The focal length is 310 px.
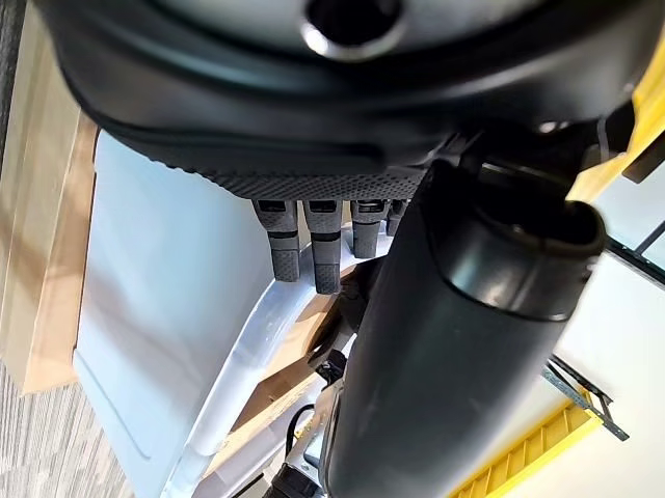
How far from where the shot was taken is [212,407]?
20.2 cm

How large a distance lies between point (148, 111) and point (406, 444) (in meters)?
0.084

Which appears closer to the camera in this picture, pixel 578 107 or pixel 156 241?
pixel 578 107

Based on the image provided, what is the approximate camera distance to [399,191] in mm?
75

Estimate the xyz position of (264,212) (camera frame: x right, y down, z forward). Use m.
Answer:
(-0.033, -0.020, 0.125)

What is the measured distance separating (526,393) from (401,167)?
0.168ft

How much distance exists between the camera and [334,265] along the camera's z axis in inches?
5.86

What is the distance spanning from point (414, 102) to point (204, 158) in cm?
4.1

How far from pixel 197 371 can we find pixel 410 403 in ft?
0.630

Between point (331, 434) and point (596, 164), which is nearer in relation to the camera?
point (596, 164)

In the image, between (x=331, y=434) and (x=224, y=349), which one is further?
(x=224, y=349)

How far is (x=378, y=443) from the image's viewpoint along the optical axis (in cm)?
7.5

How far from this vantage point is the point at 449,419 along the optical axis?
0.066 metres

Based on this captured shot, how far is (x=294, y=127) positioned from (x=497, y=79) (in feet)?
0.110

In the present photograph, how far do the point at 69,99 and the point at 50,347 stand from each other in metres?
0.322

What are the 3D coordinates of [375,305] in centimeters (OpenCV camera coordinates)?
(0.6, 0.9, 6.9)

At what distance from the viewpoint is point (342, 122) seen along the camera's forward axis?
0.055 meters

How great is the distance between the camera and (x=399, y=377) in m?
0.065

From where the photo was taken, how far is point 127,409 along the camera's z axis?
284 millimetres

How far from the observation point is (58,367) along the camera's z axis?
441 mm

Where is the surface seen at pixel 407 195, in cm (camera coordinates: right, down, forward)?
(1.5, -1.7, 7.9)

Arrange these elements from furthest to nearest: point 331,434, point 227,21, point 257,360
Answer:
1. point 257,360
2. point 331,434
3. point 227,21

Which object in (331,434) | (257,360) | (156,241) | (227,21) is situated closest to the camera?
(227,21)
